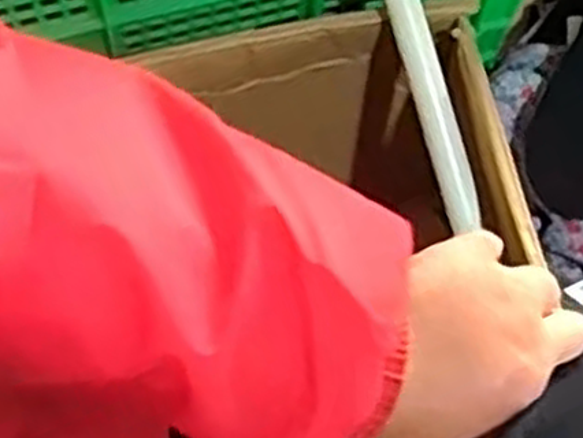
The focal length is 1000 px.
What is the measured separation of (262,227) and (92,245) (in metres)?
0.063

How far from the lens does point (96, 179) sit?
0.358 m

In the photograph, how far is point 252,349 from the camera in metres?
0.368

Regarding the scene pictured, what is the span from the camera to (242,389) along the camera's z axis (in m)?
0.375

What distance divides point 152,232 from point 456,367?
14.5cm

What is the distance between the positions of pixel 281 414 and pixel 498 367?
3.97 inches

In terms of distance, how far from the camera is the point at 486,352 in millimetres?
423

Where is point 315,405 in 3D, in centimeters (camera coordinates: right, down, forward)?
(0.9, 6.9, 37.9)

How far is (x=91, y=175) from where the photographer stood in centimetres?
35.8

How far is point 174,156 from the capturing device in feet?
1.236

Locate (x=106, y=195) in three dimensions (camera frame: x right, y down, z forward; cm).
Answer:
(-6.6, -0.9, 35.6)

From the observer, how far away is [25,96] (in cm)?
36.9

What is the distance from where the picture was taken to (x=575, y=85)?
87.7cm

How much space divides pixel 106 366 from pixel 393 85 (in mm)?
460

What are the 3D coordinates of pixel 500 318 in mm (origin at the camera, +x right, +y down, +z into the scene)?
(88, 41, 427)

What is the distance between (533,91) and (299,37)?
28.1 cm

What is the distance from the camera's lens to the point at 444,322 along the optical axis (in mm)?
423

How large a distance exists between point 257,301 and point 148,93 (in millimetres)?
96
